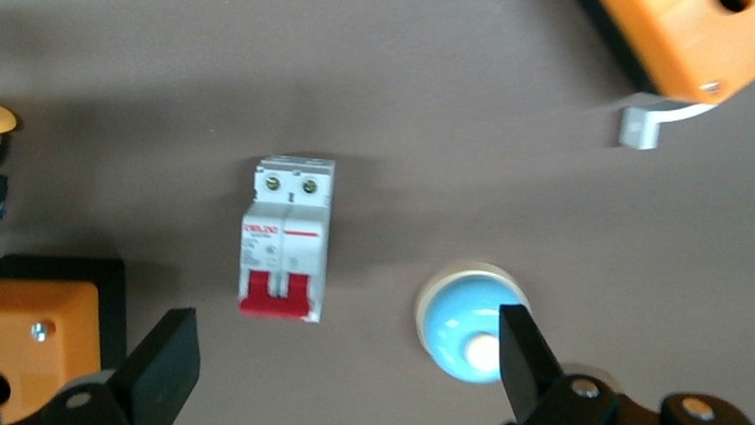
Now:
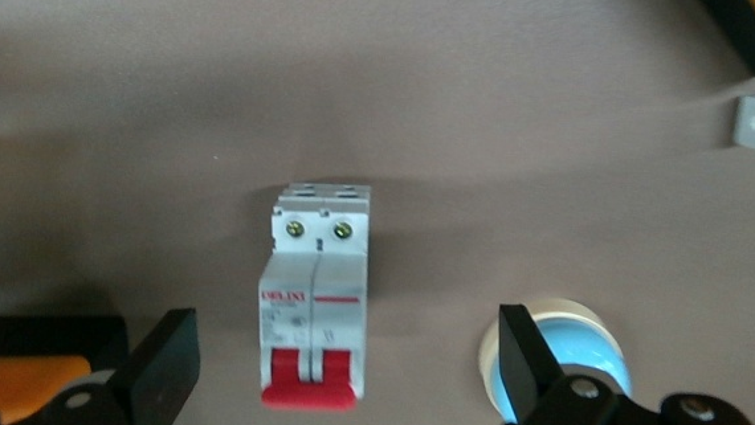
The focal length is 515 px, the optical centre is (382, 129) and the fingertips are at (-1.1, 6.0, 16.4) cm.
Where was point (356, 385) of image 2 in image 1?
[313, 304]
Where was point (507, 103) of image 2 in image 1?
[446, 101]
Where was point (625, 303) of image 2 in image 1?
[534, 268]
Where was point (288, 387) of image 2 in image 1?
[260, 300]
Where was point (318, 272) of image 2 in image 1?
[289, 215]
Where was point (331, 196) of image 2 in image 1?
[303, 163]
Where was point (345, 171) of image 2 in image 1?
[314, 147]
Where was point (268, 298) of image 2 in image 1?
[249, 230]
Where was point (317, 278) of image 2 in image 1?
[288, 218]
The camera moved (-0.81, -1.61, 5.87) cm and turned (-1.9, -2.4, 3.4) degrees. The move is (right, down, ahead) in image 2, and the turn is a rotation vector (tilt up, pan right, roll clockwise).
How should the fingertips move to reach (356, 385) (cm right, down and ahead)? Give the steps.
Same point in image 1: (313, 304)
Lens distortion: small
Without the rotation = (313, 304) rotated by (1.9, 2.4, -3.4) degrees = (345, 288)
Parallax in y = 288 - 385 = -97 px
Pixels from centre = 288 - 129 = 159 px
Depth = (focal length * move down - pixels from centre * move ahead) / parallax = (515 * (-1.61) - 159 * 5.87) / (-97) = (-829.15 - 933.33) / (-97) = -1762.48 / (-97) = 18.2 cm
Right of the camera = (x - centre x) * depth / focal length = (356 - 382) * 18.2 / 515 = -0.9 cm
Down from the camera = (y - centre y) * depth / focal length = (385 - 129) * 18.2 / 515 = 9.0 cm
Offset = (right, down, depth) - fingertips = (-0.9, 9.0, 18.2) - (-1.1, 6.0, 16.4) = (0.2, 3.0, 1.8) cm
If I closed now, would that point be between the fingertips? no
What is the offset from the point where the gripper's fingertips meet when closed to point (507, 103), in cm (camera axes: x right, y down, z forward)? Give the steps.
Same point in image 1: (446, 101)
Lens distortion: small
Without the rotation = (446, 101) rotated by (1.9, 2.4, -3.4) degrees = (466, 79)
Parallax in x = 466 - 507 = -41 px
Pixels from centre = 466 - 382 = 84 px
Depth = (focal length * move right - pixels from centre * move ahead) / parallax = (515 * (-0.81) - 84 * 5.87) / (-41) = (-417.15 - 493.08) / (-41) = -910.23 / (-41) = 22.2 cm
Right of the camera = (x - centre x) * depth / focal length = (507 - 382) * 22.2 / 515 = 5.4 cm
Down from the camera = (y - centre y) * depth / focal length = (103 - 129) * 22.2 / 515 = -1.1 cm
Offset = (right, down, depth) - fingertips = (5.4, -1.1, 22.2) - (-1.1, 6.0, 16.4) = (6.5, -7.1, 5.8) cm
If I closed now, would that point be between the fingertips? no
